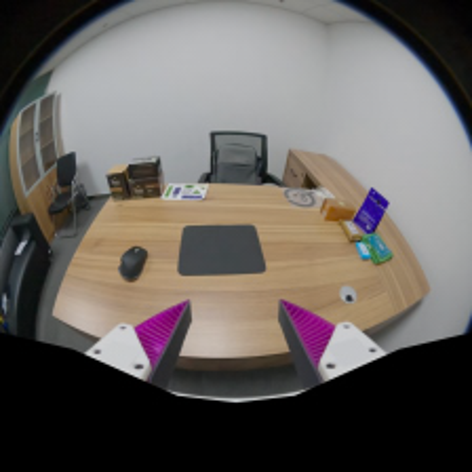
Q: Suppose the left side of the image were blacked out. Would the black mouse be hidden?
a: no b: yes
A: b: yes
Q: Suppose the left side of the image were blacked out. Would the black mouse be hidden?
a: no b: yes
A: b: yes
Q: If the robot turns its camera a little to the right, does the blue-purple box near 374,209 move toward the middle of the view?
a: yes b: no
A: a: yes
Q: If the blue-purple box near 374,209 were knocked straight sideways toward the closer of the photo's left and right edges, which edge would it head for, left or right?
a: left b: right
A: b: right
